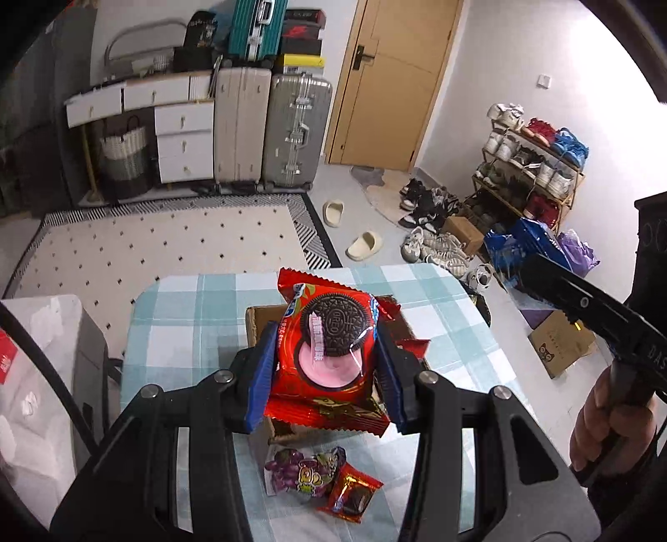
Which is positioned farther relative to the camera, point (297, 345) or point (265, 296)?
point (265, 296)

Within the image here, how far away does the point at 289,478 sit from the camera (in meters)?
0.26

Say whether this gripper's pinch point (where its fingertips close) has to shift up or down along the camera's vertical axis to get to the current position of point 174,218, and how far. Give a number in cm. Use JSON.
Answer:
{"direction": "up", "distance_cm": 33.1}

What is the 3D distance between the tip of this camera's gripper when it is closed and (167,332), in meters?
0.44

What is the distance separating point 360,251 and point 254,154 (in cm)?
105.0

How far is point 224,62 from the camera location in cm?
122.9

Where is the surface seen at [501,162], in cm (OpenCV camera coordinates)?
(150.2, -84.5, 168.2)

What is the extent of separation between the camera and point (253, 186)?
6.328 feet

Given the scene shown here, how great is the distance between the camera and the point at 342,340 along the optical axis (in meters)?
0.10

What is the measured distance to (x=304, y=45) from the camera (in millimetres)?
1376

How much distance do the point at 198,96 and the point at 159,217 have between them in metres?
0.88

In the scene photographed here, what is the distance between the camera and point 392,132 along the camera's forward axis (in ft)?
8.48

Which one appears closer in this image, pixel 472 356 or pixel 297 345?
pixel 297 345

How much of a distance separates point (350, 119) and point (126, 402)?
276.1 centimetres

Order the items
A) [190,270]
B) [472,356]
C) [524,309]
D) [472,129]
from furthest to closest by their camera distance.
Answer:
1. [472,129]
2. [524,309]
3. [190,270]
4. [472,356]

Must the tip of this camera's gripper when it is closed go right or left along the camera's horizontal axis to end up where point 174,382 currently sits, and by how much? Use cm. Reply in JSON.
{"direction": "left", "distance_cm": 26.5}

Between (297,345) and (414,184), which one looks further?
(414,184)

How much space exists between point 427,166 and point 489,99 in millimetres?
1238

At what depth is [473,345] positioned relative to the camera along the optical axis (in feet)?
1.80

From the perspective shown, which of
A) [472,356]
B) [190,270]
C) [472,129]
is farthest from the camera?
[472,129]

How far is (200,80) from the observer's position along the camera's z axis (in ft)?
4.00

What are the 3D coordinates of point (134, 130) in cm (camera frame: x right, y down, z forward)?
(-140.2, -96.7, 130.8)

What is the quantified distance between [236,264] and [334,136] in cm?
182.0

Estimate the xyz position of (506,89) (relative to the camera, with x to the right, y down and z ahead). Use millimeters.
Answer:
(1722, -1635, 1545)

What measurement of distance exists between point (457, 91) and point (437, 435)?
324.8cm

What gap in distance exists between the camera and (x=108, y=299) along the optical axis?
0.97m

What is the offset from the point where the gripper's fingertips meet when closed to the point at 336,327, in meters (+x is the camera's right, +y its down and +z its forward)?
(0.005, -0.007, -0.025)
